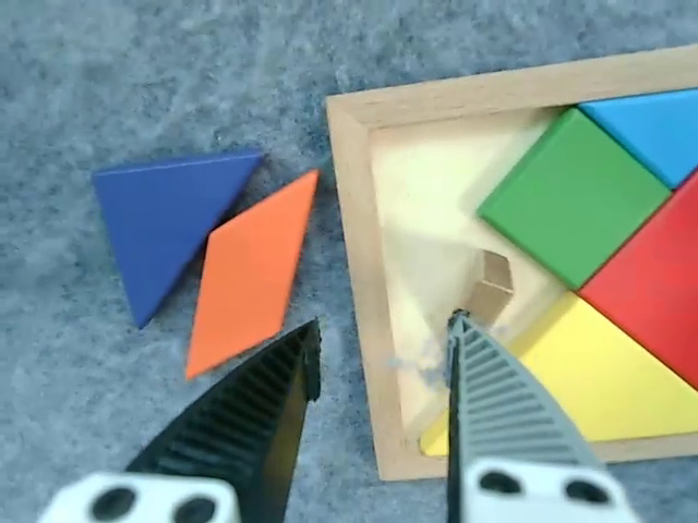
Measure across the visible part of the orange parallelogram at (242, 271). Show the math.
Real size: about 2.5 cm
Edges: (204, 262), (291, 283)
Size in the image = sqrt((291 - 204)^2 + (283 - 262)^2) = 89 px
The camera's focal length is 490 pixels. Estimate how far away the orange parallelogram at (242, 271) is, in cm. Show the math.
Depth = focal length * real size / size in the image = 490 * 2.5 / 89 = 13.8 cm
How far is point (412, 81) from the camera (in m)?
0.129
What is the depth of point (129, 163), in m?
0.137
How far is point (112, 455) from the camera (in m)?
0.168
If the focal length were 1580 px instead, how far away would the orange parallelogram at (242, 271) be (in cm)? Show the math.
Depth = focal length * real size / size in the image = 1580 * 2.5 / 89 = 44.4 cm
